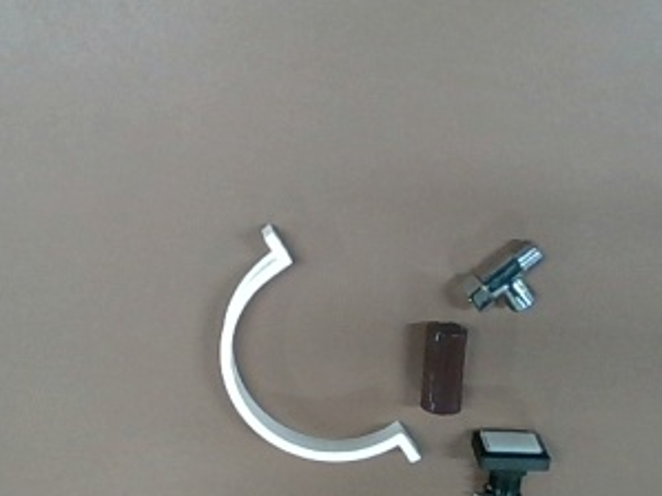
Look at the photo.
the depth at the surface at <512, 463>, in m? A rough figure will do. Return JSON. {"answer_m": 0.62}
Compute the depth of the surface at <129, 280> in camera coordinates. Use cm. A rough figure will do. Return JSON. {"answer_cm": 60}
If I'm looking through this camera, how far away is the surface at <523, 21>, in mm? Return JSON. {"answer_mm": 585}
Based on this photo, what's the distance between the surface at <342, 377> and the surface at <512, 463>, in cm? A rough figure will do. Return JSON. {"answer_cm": 14}
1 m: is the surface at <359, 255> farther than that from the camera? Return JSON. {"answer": false}
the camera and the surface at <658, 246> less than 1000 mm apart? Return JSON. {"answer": true}
